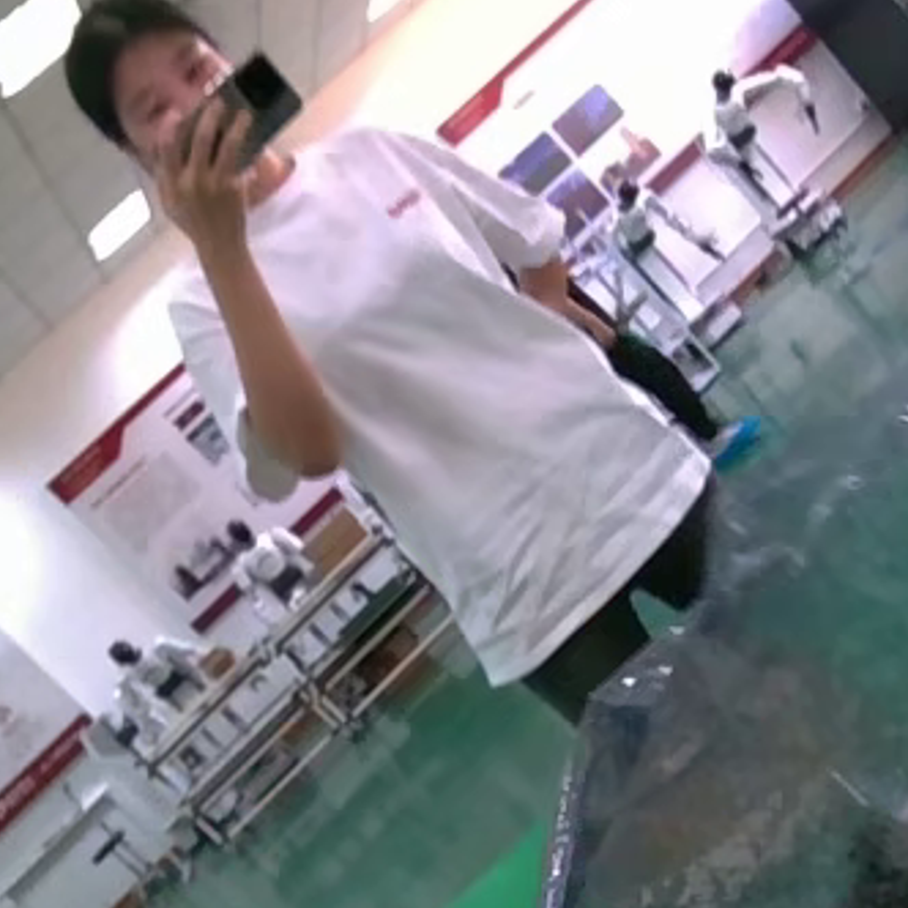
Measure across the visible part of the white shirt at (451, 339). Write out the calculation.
Real size ≈ 67.1 cm
Edge pixels: (331, 139), (608, 601)
Apparent size = √((608 - 331)² + (601 - 139)²) = 539 px
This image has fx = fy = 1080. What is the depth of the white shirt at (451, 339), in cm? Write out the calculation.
Depth = focal length · real size / apparent size = 1080 · 67.1 / 539 = 134.4 cm
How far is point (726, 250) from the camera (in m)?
8.333
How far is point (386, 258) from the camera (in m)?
1.281
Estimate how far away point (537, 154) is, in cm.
837.2
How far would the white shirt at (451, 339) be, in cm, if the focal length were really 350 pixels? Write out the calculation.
Depth = focal length · real size / apparent size = 350 · 67.1 / 539 = 43.6 cm
